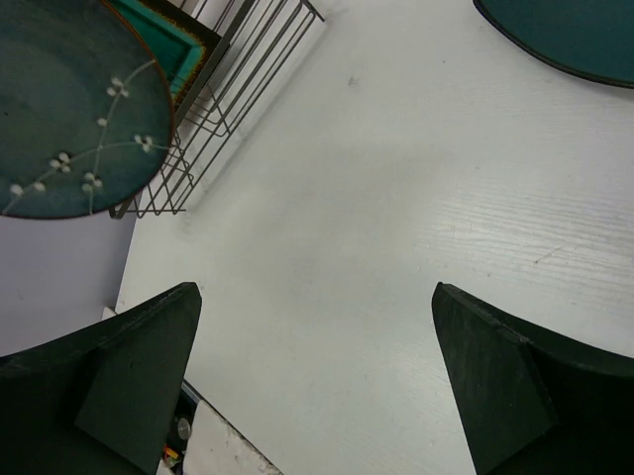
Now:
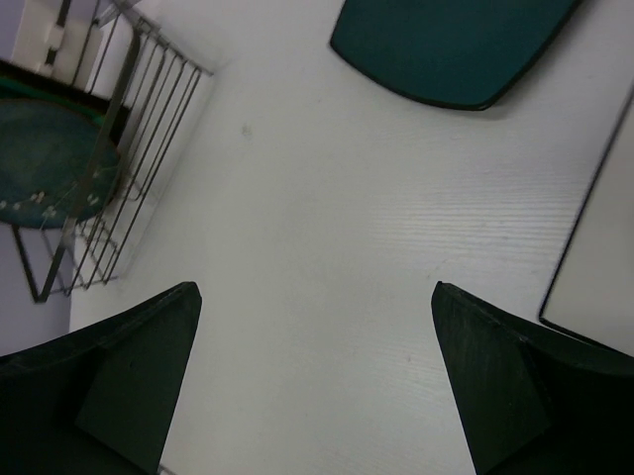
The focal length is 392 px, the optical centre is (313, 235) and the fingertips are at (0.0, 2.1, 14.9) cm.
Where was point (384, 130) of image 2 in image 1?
[516, 101]
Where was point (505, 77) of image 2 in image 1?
out of view
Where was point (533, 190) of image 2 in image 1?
out of view
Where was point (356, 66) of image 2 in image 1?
[499, 28]
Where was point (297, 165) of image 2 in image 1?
[404, 125]
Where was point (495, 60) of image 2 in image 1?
out of view
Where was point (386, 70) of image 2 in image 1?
[538, 35]
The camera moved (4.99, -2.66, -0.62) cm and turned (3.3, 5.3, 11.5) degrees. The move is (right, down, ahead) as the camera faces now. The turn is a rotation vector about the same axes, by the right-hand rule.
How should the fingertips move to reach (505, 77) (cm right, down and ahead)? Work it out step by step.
Same point in image 1: out of view, so can't triangulate
Estimated depth: about 26.0 cm
Right of the camera: about 12.9 cm
Down from the camera: about -10.7 cm
Offset = (right, down, depth) - fingertips = (12.9, -10.7, 26.0) - (0.0, 2.1, 14.9) = (12.9, -12.8, 11.1) cm
Between the fingers? no
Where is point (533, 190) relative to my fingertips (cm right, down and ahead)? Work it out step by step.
Same point in image 1: out of view, so can't triangulate
Estimated depth: about 26.3 cm
Right of the camera: about 14.9 cm
Down from the camera: about -3.1 cm
Offset = (right, down, depth) - fingertips = (14.9, -3.1, 26.3) - (0.0, 2.1, 14.9) = (14.9, -5.2, 11.4) cm
Between the fingers? no
